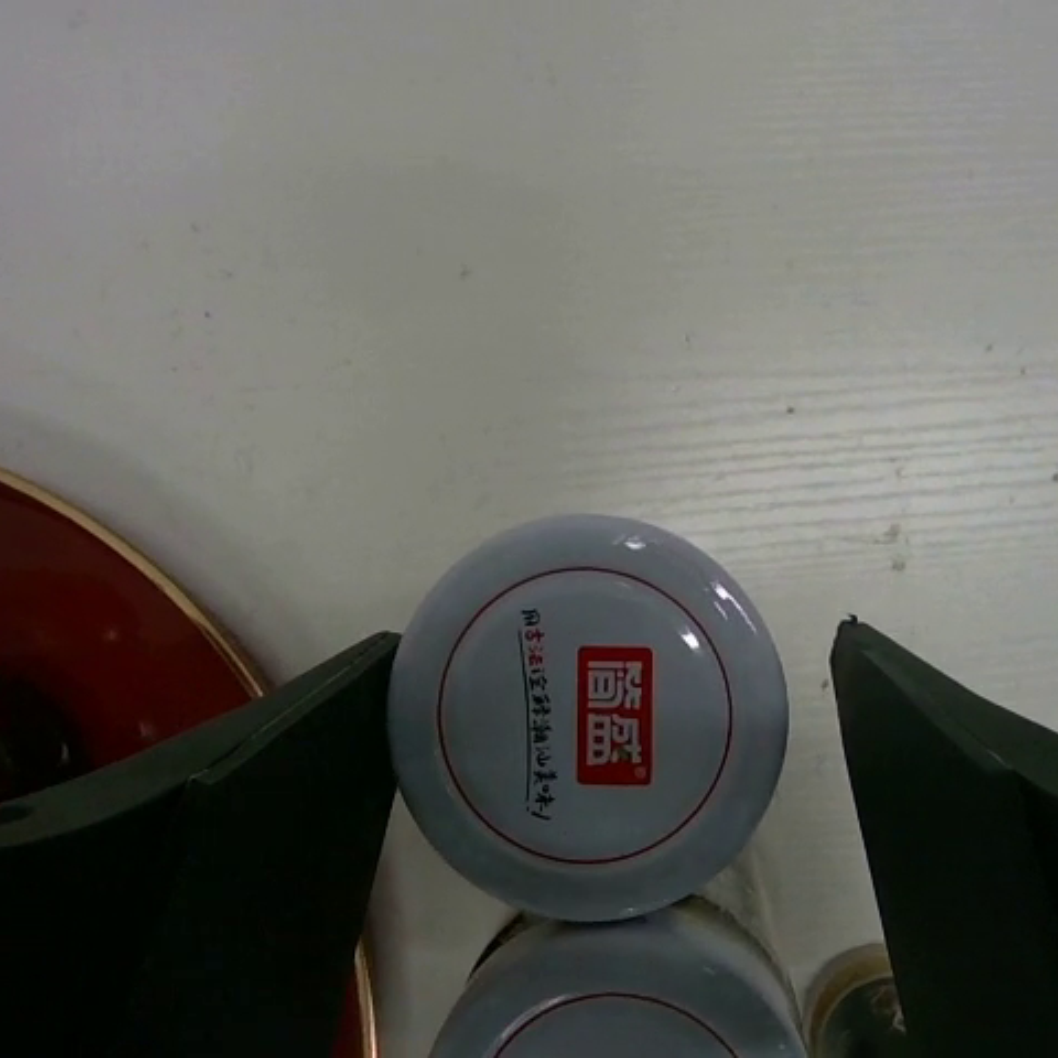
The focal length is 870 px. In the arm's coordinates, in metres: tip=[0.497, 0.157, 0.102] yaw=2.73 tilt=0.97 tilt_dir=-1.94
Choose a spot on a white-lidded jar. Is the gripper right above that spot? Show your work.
White-lidded jar: pixel (585, 710)
Going straight down, the gripper lands at: (620, 649)
Offset right in the picture ≈ -0.004 m
Offset up in the picture ≈ -0.009 m
Picture right, in the arm's axes = (cos(yaw), sin(yaw)) = (cos(2.73), sin(2.73)) = (-0.916, 0.400)
Picture up, in the arm's axes = (-sin(yaw), cos(yaw)) = (-0.400, -0.916)
Move = offset right * picture right + offset up * picture up = -0.004 * (-0.916, 0.400) + (-0.009) * (-0.400, -0.916) = (0.007, 0.007) m
Target = tip + move = (0.497, 0.157) + (0.007, 0.007) = (0.504, 0.164) m
Distance to move = sqrt(0.007^2 + 0.007^2) = 0.010 m
Lined up (within 0.02 m)? 0.010 < 0.02, so yes
